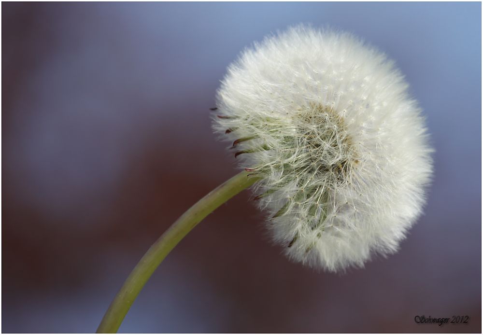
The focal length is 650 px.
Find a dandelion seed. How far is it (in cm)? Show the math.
Pixel: (327, 144)
Endpoints: (273, 35), (379, 254)
Span in pixels = √((379 − 273)² + (254 − 35)²) = 243 px
Actual span ≈ 4.1 cm
Depth = focal length × actual span ÷ span in pixels = 650 × 4.1 ÷ 243 = 11.0 cm
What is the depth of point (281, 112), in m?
0.11
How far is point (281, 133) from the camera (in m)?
0.11
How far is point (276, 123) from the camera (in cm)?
10.8
